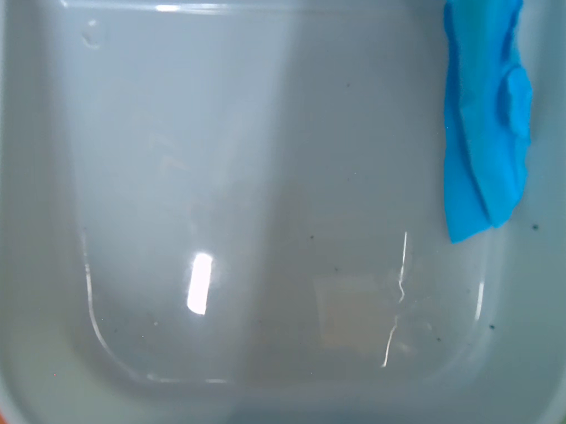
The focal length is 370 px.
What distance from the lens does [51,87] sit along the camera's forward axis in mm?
95

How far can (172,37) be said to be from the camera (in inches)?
3.91

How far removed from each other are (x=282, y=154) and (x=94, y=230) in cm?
5.2

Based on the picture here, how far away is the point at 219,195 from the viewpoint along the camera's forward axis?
10.1 centimetres

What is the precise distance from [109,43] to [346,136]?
0.209 feet

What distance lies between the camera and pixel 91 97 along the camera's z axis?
0.322 ft

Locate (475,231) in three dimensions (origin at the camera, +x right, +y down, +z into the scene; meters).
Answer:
(0.048, 0.005, 0.092)

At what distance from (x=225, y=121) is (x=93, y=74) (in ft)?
0.113

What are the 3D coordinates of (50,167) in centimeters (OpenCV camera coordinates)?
(-5.7, -1.0, 9.3)

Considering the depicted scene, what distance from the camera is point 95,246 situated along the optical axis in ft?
0.321

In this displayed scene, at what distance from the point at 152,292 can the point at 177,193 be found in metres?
0.025

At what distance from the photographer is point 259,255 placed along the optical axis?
9.9 centimetres

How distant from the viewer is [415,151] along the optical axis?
0.100 m

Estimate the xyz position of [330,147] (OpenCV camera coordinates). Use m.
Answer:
(0.012, -0.016, 0.102)

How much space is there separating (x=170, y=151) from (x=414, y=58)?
6.7 centimetres

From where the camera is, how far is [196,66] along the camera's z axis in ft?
0.329

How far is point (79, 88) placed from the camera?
0.320 ft
